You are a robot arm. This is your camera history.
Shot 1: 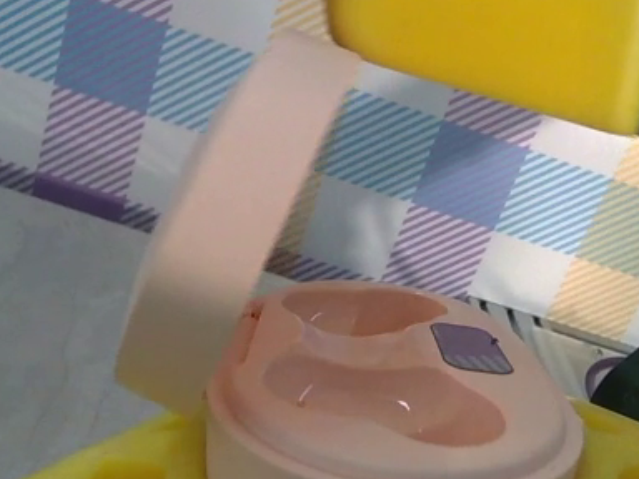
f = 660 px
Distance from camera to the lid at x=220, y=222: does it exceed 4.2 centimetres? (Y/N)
Y
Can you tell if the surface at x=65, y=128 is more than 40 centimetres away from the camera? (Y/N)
Y
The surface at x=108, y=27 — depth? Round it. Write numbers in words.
fifty-nine centimetres
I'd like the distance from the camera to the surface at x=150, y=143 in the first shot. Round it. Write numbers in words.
sixty-three centimetres
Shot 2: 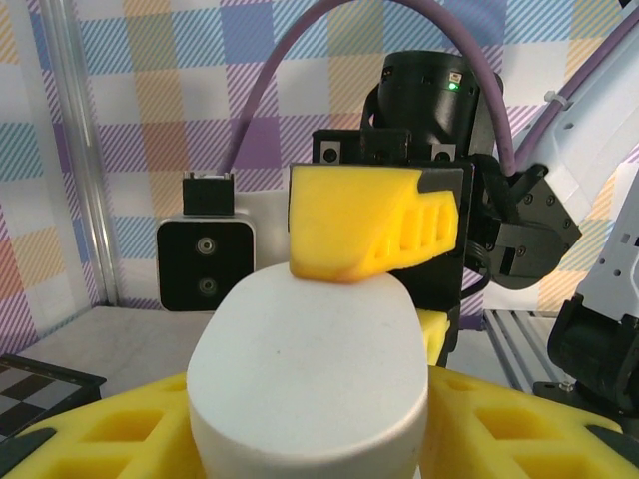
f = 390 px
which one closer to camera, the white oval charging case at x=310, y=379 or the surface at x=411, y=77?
the white oval charging case at x=310, y=379
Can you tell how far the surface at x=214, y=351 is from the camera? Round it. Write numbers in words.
seven centimetres
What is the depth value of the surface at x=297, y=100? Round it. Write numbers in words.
sixty-five centimetres
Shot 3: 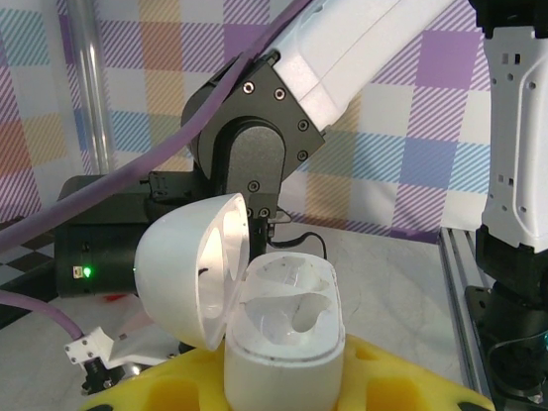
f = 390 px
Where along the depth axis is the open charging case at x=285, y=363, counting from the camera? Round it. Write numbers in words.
six centimetres
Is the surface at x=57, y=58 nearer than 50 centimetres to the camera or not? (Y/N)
N
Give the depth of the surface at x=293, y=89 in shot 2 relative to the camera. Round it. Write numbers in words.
sixty-five centimetres
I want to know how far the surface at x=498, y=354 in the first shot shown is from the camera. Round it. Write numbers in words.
eight centimetres
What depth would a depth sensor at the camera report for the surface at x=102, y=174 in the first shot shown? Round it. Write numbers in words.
sixty-five centimetres
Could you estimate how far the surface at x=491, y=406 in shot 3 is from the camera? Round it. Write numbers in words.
six centimetres
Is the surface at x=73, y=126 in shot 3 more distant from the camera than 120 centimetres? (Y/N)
N
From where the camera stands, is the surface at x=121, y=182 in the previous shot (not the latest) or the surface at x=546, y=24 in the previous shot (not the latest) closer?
the surface at x=546, y=24 in the previous shot (not the latest)
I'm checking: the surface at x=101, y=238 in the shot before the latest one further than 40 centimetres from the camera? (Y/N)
Y
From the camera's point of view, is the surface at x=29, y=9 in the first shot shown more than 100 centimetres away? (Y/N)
N
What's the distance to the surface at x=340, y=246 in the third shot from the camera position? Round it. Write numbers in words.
sixty-five centimetres
